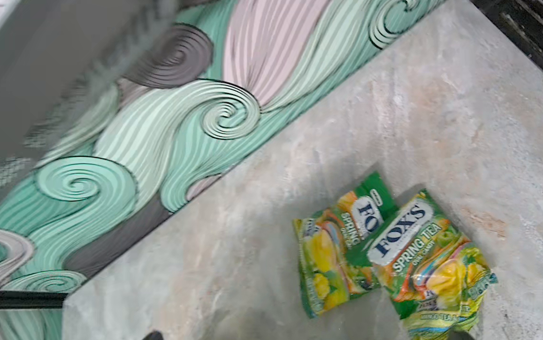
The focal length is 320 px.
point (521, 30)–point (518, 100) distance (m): 0.118
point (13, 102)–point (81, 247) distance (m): 0.608
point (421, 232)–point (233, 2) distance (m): 0.365
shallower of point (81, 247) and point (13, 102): point (13, 102)
